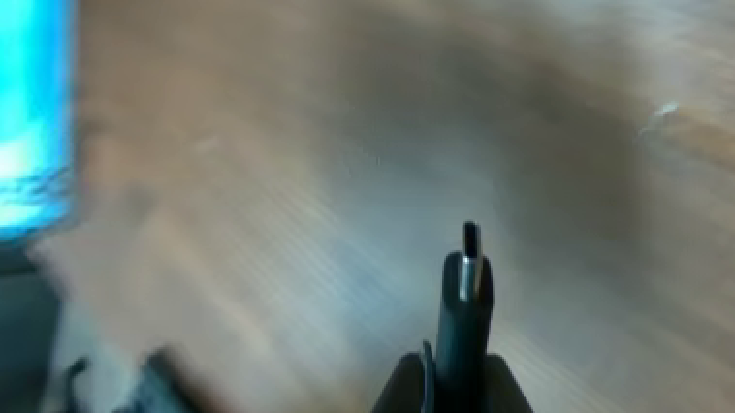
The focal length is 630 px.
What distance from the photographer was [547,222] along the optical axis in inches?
12.01

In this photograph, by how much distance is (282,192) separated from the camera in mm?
451

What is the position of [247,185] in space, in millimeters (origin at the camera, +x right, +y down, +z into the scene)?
(-86, -17, 480)

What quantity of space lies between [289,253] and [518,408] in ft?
1.259

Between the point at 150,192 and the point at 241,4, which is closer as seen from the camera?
the point at 241,4

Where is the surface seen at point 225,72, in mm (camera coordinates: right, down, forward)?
(-105, -102, 487)

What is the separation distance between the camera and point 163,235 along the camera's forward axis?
0.571 meters

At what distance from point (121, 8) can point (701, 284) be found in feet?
1.787

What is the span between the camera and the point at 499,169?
0.323 metres

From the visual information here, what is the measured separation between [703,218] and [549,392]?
0.119 metres

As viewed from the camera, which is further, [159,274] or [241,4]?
[159,274]

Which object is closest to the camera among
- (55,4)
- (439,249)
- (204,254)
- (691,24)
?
(55,4)

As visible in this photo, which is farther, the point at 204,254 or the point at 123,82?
the point at 123,82

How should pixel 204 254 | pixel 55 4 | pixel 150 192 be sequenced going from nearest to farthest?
pixel 55 4, pixel 204 254, pixel 150 192

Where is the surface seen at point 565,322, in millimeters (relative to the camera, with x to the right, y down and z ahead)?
(97, 57, 304)

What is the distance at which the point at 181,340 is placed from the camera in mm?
567

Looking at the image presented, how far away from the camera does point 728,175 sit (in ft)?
0.797

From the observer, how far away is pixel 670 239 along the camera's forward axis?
0.863 feet

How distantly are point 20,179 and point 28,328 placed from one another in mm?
2782

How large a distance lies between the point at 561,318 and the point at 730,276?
0.084 m

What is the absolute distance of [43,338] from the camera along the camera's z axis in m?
2.736

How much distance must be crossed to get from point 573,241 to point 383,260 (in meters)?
0.128

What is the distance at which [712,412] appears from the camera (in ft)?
0.846
